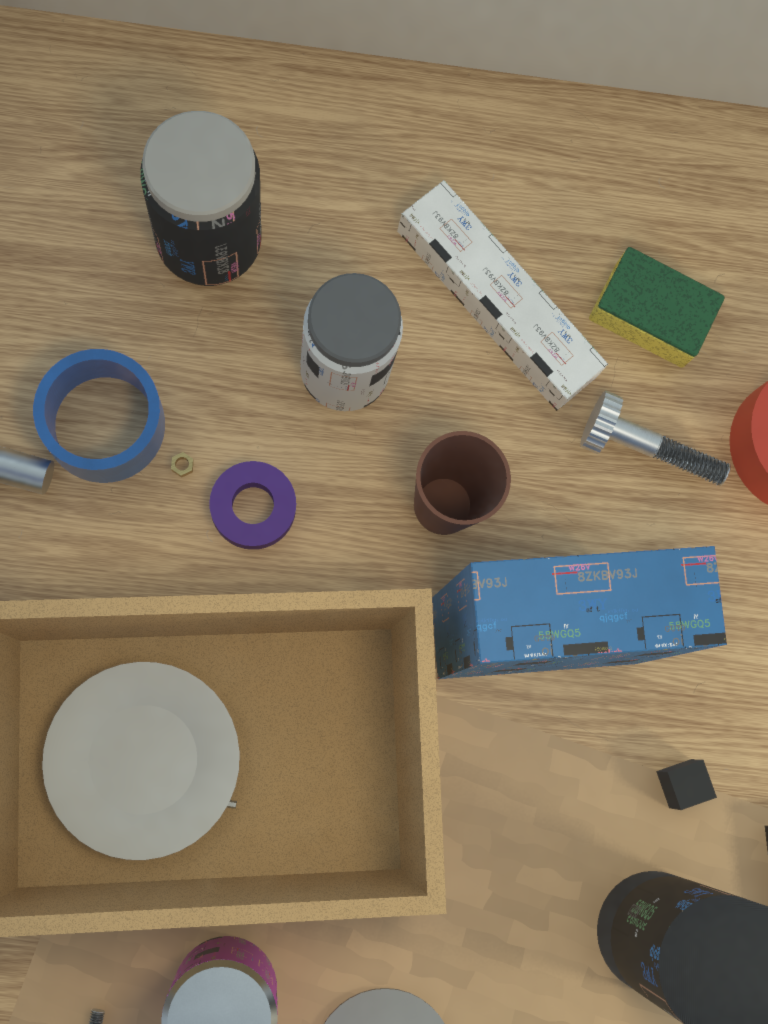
Q: How far apart are the jar seen at [350, 341] and the point at [449, 349] in real space, point to point?
A: 16.1 cm
Q: Looking at this photo, what's the depth of the jar seen at [350, 341]?
A: 88.1 cm
Q: Can you tell how far the cup seen at [460, 482] is from the camera?
A: 99.5 cm
Q: Estimate depth: the bolt seen at [646, 441].
A: 98.8 cm
Q: Report the depth value at the point at [449, 349].
A: 102.2 cm
Q: Depth reading at the box seen at [500, 295]?
A: 99.4 cm
Q: Which has the larger depth value, the point at [336, 395] or the point at [288, 601]?
A: The point at [336, 395]
